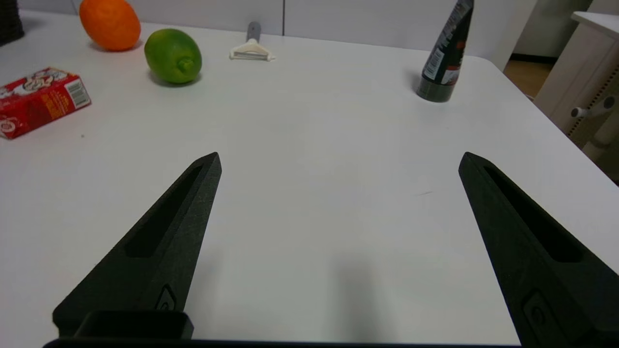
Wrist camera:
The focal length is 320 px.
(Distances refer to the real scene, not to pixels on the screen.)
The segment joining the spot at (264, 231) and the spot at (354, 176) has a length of 0.105 m.
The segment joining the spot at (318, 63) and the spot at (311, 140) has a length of 0.224 m.
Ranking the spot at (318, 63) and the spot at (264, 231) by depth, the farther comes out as the spot at (318, 63).
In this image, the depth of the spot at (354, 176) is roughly 0.299 m.
